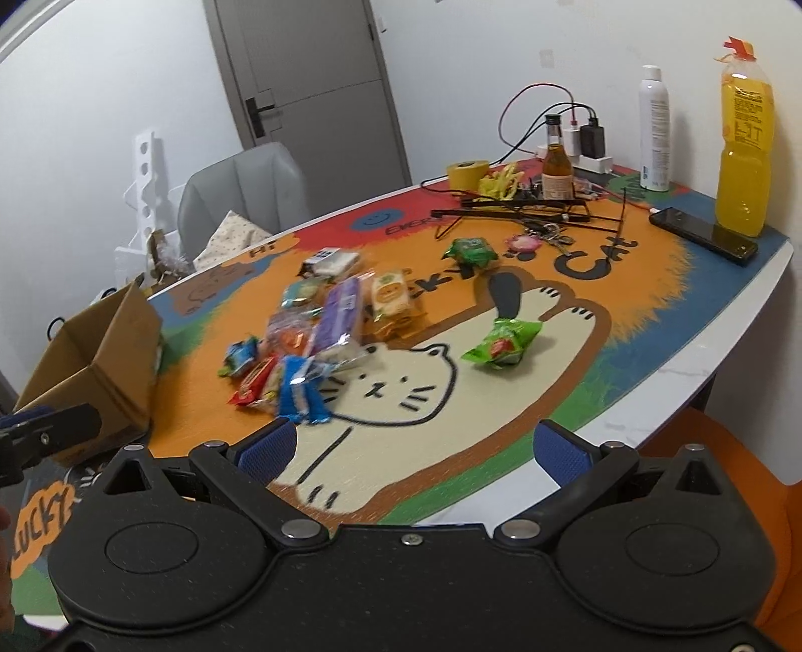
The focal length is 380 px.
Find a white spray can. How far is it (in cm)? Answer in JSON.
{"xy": [655, 121], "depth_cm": 46.5}
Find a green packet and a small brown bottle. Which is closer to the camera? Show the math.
Green packet: pixel (511, 338), depth ≈ 28.3 cm
Small brown bottle: pixel (558, 170), depth ≈ 50.1 cm
Depths: 28.3 < 50.1
Closer to the camera: green packet
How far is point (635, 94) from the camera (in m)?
0.57
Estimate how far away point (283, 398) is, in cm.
28.4
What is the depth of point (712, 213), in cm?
44.9
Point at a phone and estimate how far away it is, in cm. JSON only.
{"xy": [666, 220], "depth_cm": 42.1}
